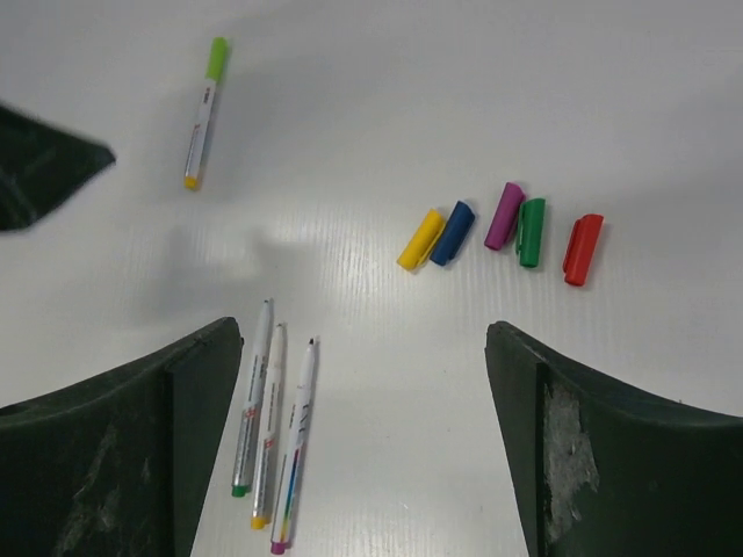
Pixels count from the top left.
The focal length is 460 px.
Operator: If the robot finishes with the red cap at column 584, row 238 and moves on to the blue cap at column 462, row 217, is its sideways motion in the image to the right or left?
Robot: Left.
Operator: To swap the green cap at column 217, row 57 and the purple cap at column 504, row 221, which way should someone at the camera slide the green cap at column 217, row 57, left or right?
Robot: Right.
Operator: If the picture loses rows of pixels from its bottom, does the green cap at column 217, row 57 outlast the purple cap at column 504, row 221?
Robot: Yes.
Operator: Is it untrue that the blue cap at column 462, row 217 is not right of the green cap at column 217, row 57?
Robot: Yes.
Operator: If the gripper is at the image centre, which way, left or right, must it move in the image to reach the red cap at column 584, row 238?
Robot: Right.
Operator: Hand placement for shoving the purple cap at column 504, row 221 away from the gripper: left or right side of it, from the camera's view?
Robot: Left.
